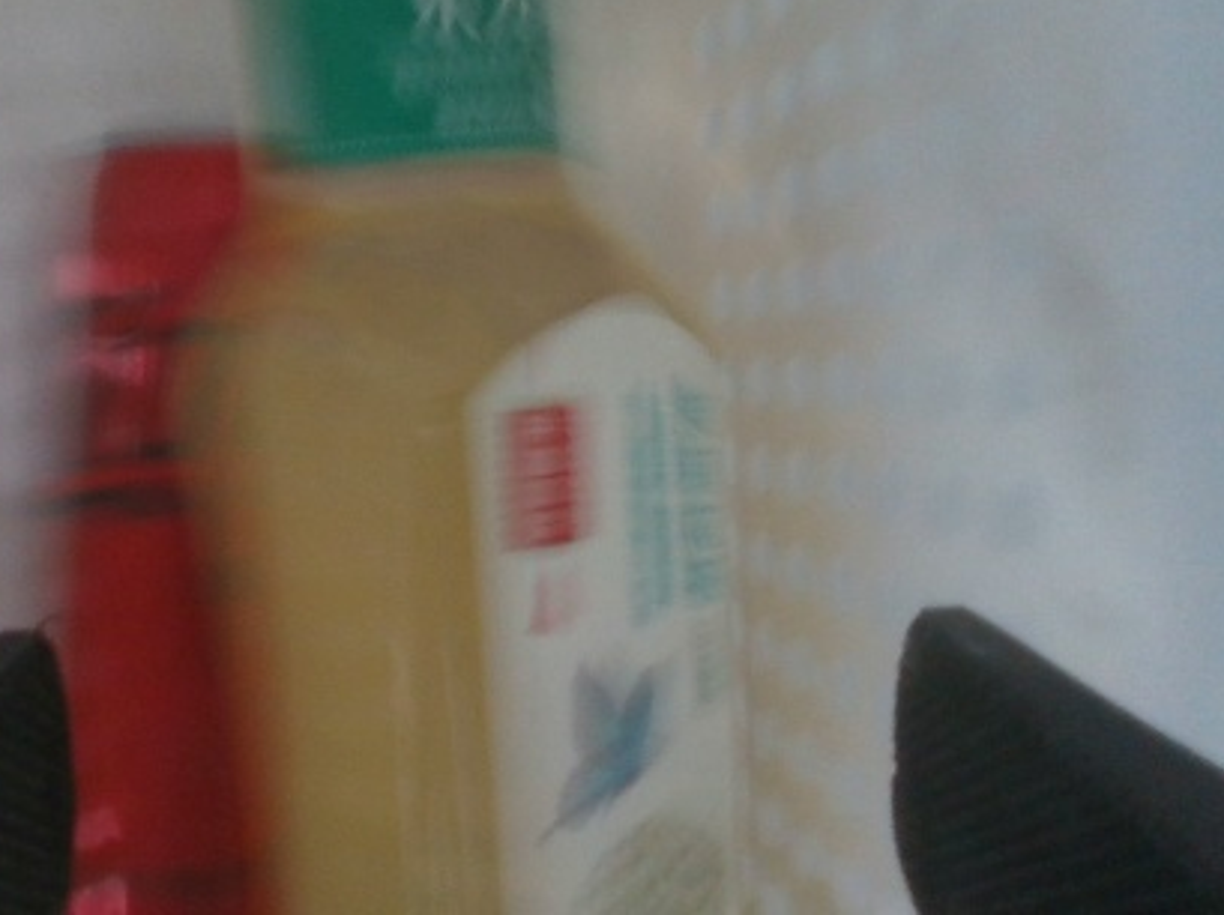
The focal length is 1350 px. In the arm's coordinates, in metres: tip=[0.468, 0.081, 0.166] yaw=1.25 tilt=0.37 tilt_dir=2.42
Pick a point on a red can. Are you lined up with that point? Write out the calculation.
Red can: pixel (142, 557)
Going straight down, the gripper lands at: (386, 585)
Gap right in the image ~ -0.037 m
Gap up in the image ~ 0.000 m
Image right, in the arm's axes = (cos(yaw), sin(yaw)) = (cos(1.25), sin(1.25)) = (0.315, 0.949)
Image up, in the arm's axes = (-sin(yaw), cos(yaw)) = (-0.949, 0.315)
Move = gap right * image right + gap up * image up = -0.037 * (0.315, 0.949) + 0.000 * (-0.949, 0.315) = (-0.012, -0.035) m
Target = tip + move = (0.468, 0.081) + (-0.012, -0.035) = (0.456, 0.046) m
Distance to move = sqrt((-0.012)**2 + (-0.035)**2) = 0.037 m
Lined up (within 0.02 m)? 0.037 >= 0.02, so no
